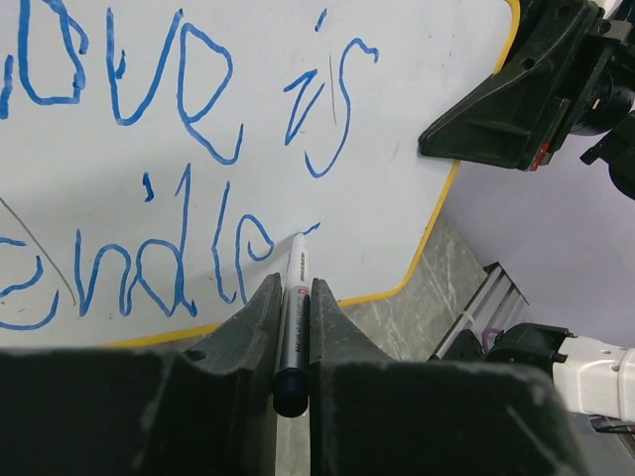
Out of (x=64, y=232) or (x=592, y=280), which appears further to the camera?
(x=592, y=280)

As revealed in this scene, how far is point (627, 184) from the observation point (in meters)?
0.282

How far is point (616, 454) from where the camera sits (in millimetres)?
648

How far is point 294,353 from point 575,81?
25.8cm

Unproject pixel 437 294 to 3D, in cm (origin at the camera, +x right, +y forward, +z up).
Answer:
(17.6, 56.5, -7.8)

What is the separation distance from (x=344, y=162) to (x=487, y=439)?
18.8cm

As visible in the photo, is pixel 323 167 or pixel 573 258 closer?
pixel 323 167

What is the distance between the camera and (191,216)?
17.6 centimetres

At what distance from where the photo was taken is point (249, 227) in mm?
196

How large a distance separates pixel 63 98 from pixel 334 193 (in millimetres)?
132

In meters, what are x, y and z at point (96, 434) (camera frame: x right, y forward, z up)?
(-0.018, 0.031, -0.016)

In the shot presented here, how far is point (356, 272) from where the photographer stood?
263 millimetres

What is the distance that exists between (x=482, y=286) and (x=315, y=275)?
0.491 metres

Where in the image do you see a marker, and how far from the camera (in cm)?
(297,260), 17.5 cm

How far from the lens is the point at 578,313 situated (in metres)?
0.642

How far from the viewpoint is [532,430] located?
3.2 cm

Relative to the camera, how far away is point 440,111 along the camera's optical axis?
232mm

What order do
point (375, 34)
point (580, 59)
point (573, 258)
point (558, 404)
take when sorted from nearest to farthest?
point (558, 404) < point (375, 34) < point (580, 59) < point (573, 258)
